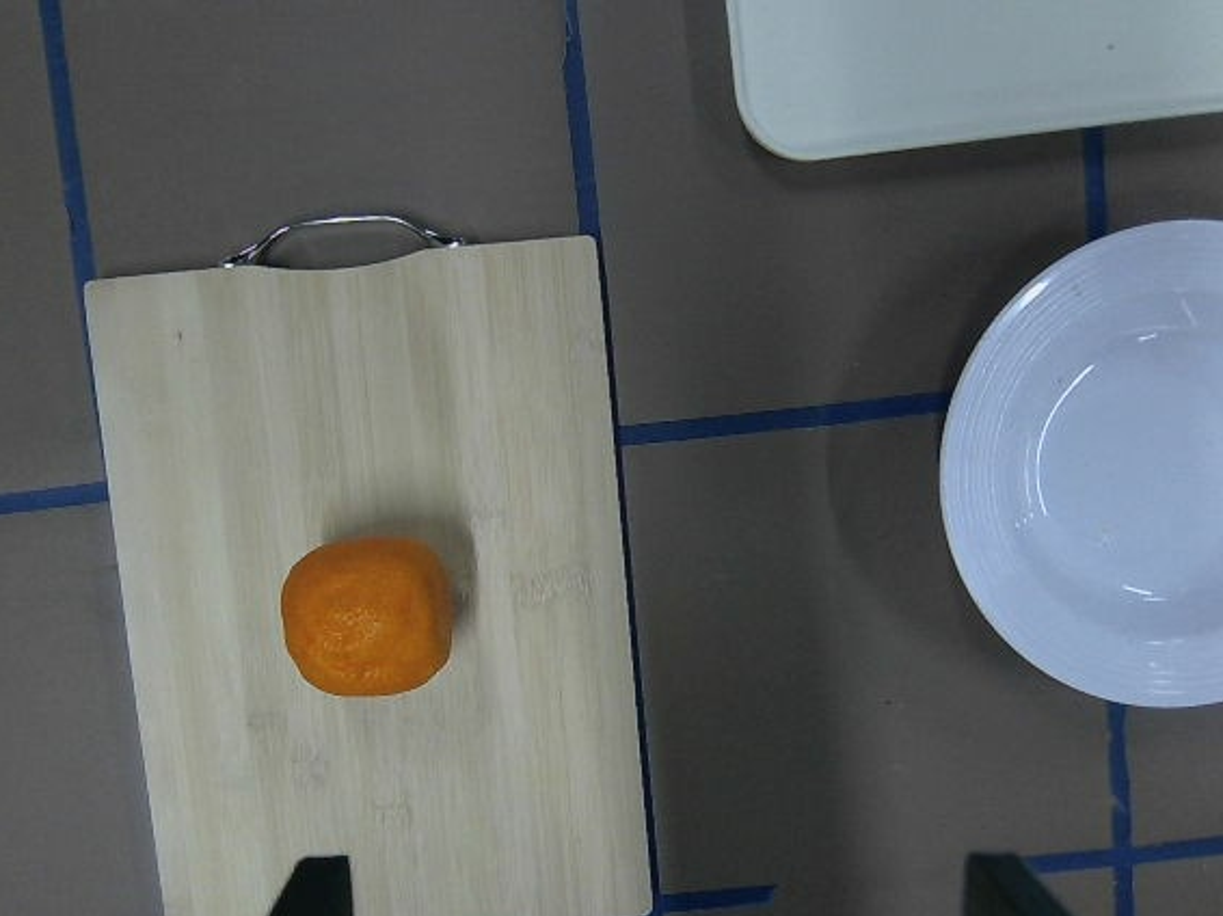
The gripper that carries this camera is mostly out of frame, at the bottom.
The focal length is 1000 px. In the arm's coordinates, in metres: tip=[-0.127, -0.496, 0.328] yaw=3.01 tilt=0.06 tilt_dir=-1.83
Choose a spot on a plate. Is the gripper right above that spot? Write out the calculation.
Plate: pixel (1100, 422)
Spot straight below the gripper: (598, 603)
Offset right in the picture ~ 0.240 m
Offset up in the picture ~ 0.083 m
Picture right, in the arm's axes = (cos(yaw), sin(yaw)) = (cos(3.01), sin(3.01)) = (-0.991, 0.131)
Picture up, in the arm's axes = (-sin(yaw), cos(yaw)) = (-0.131, -0.991)
Move = offset right * picture right + offset up * picture up = 0.240 * (-0.991, 0.131) + 0.083 * (-0.131, -0.991) = (-0.249, -0.051) m
New position = tip + move = (-0.127, -0.496) + (-0.249, -0.051) = (-0.376, -0.547) m
Distance to move = sqrt((-0.249)**2 + (-0.051)**2) = 0.254 m
Lined up (within 0.02 m)? 0.254 >= 0.02, so no
